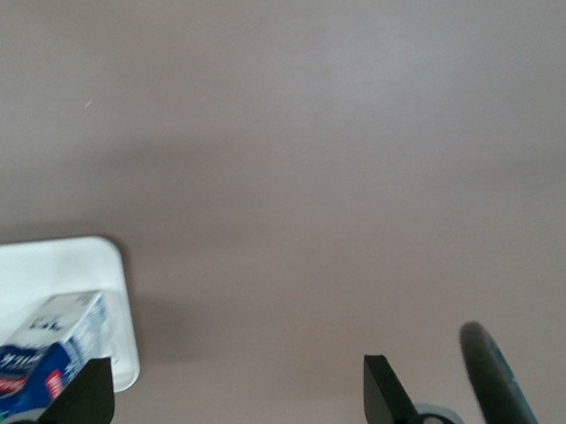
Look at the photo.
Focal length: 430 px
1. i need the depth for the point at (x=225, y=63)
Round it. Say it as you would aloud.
forty-nine centimetres
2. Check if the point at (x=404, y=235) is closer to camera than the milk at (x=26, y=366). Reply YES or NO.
NO
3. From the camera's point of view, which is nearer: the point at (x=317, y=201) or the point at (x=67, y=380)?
the point at (x=67, y=380)
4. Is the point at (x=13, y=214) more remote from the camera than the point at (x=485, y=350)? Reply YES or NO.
YES
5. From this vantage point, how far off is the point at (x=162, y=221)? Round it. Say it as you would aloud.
fifty-three centimetres
